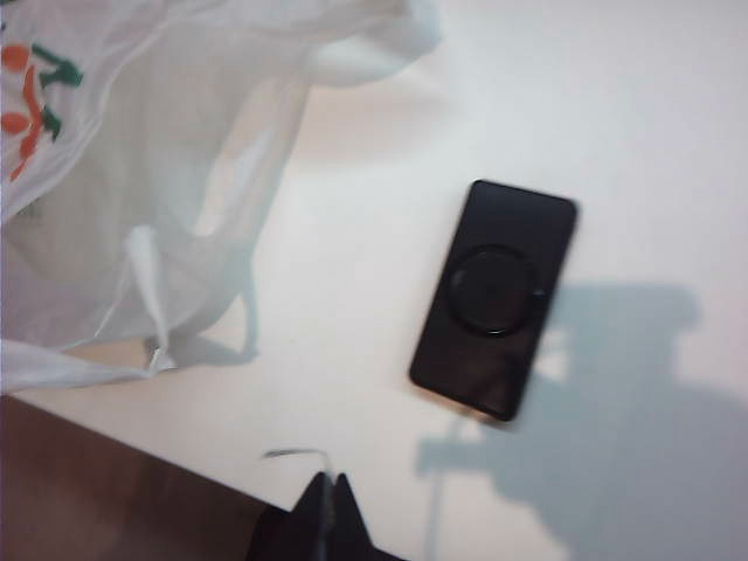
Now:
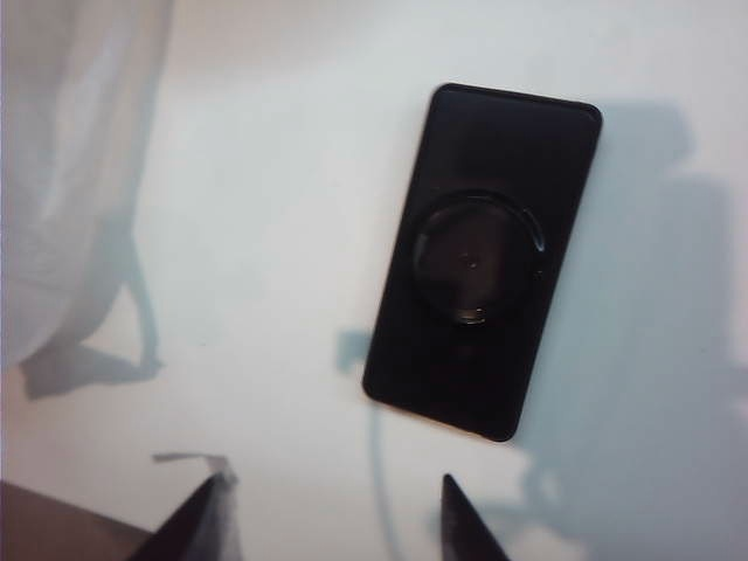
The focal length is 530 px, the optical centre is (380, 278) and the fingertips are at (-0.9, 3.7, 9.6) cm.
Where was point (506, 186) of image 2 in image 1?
[516, 244]
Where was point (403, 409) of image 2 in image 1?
[437, 394]
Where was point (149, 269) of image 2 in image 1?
[259, 284]
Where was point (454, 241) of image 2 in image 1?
[480, 276]
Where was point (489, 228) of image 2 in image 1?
[505, 270]
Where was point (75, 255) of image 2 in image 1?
[216, 265]
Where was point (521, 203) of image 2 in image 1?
[526, 255]
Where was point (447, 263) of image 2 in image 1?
[475, 290]
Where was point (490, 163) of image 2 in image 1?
[506, 229]
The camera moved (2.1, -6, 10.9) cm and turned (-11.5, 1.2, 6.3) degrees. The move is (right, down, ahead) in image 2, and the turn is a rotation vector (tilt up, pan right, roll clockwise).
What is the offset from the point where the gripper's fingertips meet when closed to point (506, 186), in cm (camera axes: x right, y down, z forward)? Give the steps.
In image 1: (516, 244)
Lens distortion: small
Corrected for the turn = (516, 244) rotated by (11.5, -1.2, -6.3) degrees = (498, 120)
Parallax in y = 120 − 186 = -66 px
Pixels from centre = 120 − 278 = -158 px
Depth = (focal length × move down − pixels from centre × move ahead) / parallax = (530 × (-6) − (-158) × 10.9) / (-66) = (-3180 − (-1722.2)) / (-66) = -1457.8 / (-66) = 22.1 cm
Right of the camera = (x − centre x) × depth / focal length = (506 − 380) × 22.1 / 530 = 5.3 cm
Down from the camera = (y − centre y) × depth / focal length = (186 − 278) × 22.1 / 530 = -3.8 cm
From the fingertips = (right, down, depth) − fingertips = (5.3, -3.8, 22.1) − (-0.9, 3.7, 9.6) = (6.2, -7.5, 12.5) cm
Would the fingertips close on that exact spot? no
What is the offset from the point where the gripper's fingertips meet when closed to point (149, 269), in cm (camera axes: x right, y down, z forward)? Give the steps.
In image 1: (259, 284)
Lens distortion: small
Corrected for the turn = (259, 284) rotated by (11.5, -1.2, -6.3) degrees = (241, 191)
Parallax in x = 241 − 149 = 92 px
Pixels from centre = 241 − 380 = -139 px
Depth = (focal length × move right − pixels from centre × move ahead) / parallax = (530 × 2.1 − (-139) × 10.9) / 92 = (1113 − (-1515.1)) / 92 = 2628.1 / 92 = 28.6 cm
Right of the camera = (x − centre x) × depth / focal length = (149 − 380) × 28.6 / 530 = -12.5 cm
Down from the camera = (y − centre y) × depth / focal length = (269 − 278) × 28.6 / 530 = -0.5 cm
From the fingertips = (right, down, depth) − fingertips = (-12.5, -0.5, 28.6) − (-0.9, 3.7, 9.6) = (-11.6, -4.2, 19.0) cm
Would the fingertips close on that exact spot? no
